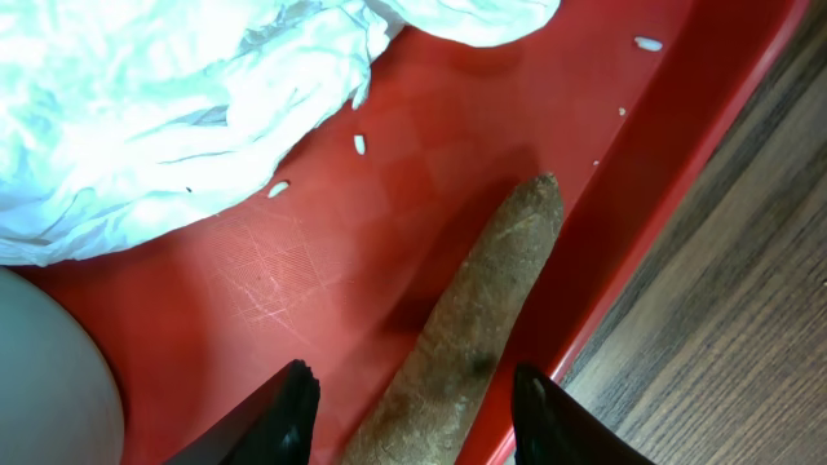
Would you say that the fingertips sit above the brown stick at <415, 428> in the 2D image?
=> yes
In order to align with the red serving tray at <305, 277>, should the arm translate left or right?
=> left
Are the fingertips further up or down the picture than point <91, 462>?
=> up
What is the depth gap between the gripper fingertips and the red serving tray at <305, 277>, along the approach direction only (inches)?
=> 1.0
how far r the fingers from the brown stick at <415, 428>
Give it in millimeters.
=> 12
